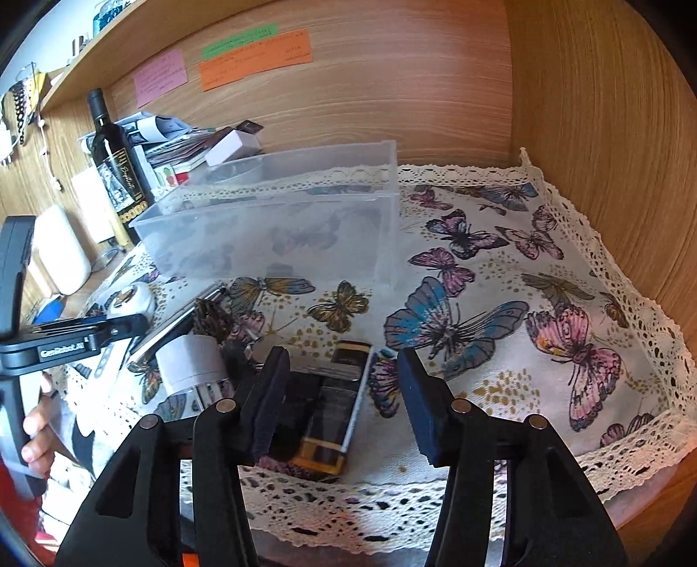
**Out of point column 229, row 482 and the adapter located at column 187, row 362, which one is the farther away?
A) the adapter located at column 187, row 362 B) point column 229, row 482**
A

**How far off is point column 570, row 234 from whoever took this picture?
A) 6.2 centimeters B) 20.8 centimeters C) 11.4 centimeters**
B

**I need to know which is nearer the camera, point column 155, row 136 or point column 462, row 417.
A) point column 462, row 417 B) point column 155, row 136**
A

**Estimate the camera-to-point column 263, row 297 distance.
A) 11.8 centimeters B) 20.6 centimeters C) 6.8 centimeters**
B

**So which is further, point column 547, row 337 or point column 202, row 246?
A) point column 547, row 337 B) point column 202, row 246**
B

